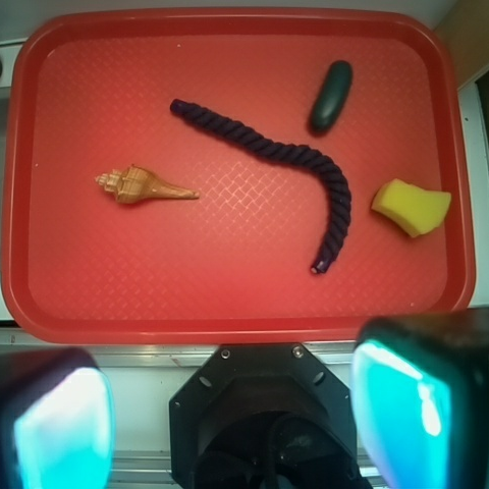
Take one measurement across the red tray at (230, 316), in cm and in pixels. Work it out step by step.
Physical size ≈ 40.7 cm
Edge pixels: (5, 176), (467, 176)
Size in the image = 467 - 5 = 462 px
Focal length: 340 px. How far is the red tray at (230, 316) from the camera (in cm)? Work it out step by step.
Distance = focal length × physical size / size in the image = 340 × 40.7 / 462 = 30.0 cm
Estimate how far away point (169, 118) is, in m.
0.306
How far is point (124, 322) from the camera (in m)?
0.286
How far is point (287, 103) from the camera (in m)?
0.309
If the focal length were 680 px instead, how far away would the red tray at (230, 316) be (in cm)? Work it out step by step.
Distance = focal length × physical size / size in the image = 680 × 40.7 / 462 = 59.9 cm
